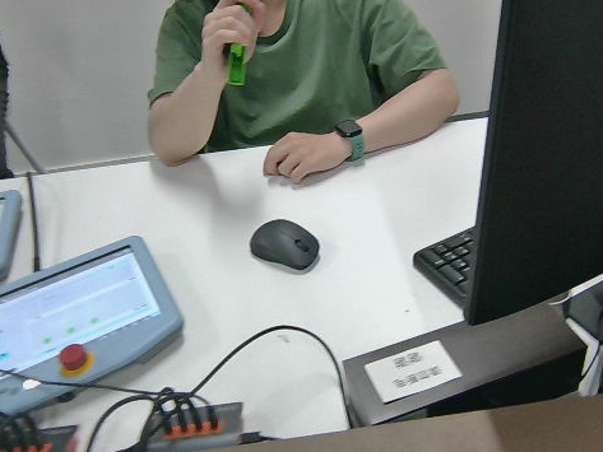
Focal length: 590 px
(1) For my depth test, please say which of the keyboard at <450, 264> and the person at <304, 51> is the farther object. Reply in plain English.
Solution: My answer is the person.
(2) How far away does pixel <265, 64> sit from the point where this was shot? Reply in plain English.
Solution: Around 42.5in.
(3) how far the person at <304, 51> from pixel <265, 64>
Reply in plain English.
Solution: It's about 2.9in.
(4) How far does pixel <376, 229> lie from the point of view of this shot? Reply in plain English.
Solution: 33.2in from the camera.
(5) which is nearer, the white side counter at <318, 290> or the small white label at <411, 371>
Reply in plain English.
Solution: I'd say the small white label.
(6) Can you see whether the mouse at <284, 243> or pixel <120, 89> is farther from the camera? Reply in plain English.
Solution: Probably pixel <120, 89>.
(7) depth of pixel <125, 33> relative to pixel <302, 353>, how much more
Reply in plain English.
Solution: Estimated 58.7in.
(8) Report the depth value at pixel <587, 364>. Reply in plain English.
Solution: About 23.6in.
